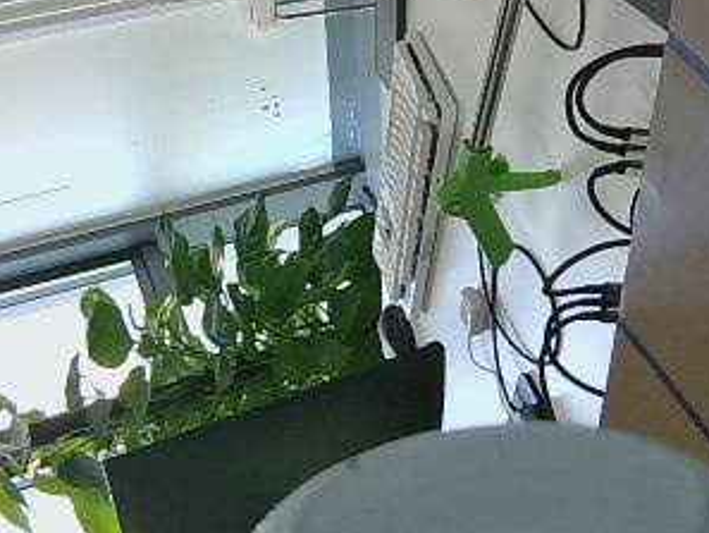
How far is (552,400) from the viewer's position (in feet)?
3.609

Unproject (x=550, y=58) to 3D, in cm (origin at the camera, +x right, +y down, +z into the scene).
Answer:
(17.2, -18.2, 95.7)

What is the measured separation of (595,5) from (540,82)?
15.6cm

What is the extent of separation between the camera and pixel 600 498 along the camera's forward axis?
0.127m

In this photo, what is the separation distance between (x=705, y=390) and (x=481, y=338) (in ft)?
1.937

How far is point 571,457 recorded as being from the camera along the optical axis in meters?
0.136

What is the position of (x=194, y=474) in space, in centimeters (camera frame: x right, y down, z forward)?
(-13.8, 17.9, 98.9)

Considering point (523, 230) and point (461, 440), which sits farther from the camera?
point (523, 230)

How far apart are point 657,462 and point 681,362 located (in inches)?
24.93

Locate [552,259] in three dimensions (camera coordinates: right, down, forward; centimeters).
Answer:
(18.9, -0.7, 105.5)

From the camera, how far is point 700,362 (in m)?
0.713

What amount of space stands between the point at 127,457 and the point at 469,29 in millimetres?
523

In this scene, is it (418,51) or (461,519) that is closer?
(461,519)

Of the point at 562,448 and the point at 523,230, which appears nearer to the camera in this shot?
the point at 562,448

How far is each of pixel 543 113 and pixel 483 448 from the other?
2.892ft

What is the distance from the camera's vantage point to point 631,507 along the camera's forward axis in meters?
0.124

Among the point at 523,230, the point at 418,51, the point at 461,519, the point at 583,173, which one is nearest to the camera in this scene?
the point at 461,519

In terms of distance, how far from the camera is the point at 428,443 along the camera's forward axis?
14.5 centimetres

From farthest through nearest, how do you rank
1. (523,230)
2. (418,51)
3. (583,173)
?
(418,51) > (523,230) > (583,173)

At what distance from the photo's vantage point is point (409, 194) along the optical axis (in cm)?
134.8

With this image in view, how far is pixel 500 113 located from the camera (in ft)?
3.609

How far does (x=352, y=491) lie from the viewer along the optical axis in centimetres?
13.7

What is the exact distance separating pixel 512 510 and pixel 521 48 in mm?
928
